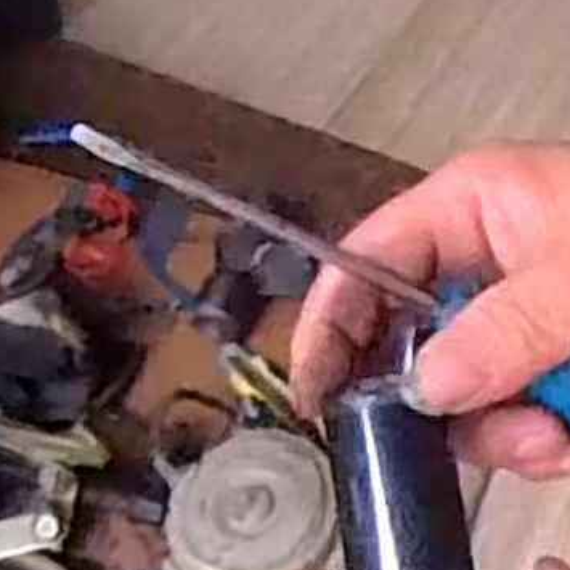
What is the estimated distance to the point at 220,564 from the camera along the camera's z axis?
70.1cm

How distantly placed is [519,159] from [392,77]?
77.8 cm

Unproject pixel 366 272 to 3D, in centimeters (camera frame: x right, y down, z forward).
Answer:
(2.1, -0.3, 32.8)

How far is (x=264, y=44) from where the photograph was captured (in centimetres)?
111.9

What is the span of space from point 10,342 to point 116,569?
0.505ft

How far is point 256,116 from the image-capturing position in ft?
3.488

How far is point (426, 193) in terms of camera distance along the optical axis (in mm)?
334

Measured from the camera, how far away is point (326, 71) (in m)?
1.095

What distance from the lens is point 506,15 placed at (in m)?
1.174

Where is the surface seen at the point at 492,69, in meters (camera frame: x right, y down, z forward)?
(0.182, -0.189, 1.120)

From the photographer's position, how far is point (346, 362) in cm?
32.6

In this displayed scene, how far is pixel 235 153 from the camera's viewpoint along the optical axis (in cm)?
103.4

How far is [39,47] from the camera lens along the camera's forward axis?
3.458 ft

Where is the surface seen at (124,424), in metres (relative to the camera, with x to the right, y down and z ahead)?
(-0.100, 0.087, 0.806)
